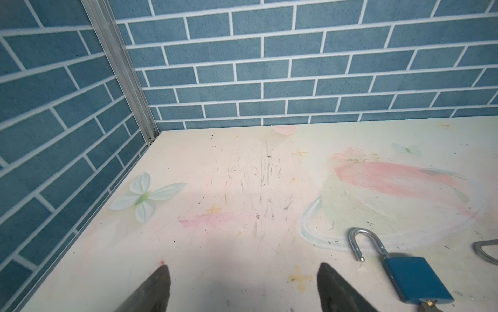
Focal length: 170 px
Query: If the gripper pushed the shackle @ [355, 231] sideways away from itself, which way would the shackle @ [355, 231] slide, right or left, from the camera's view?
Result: right
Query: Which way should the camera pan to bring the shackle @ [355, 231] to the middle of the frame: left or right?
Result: right
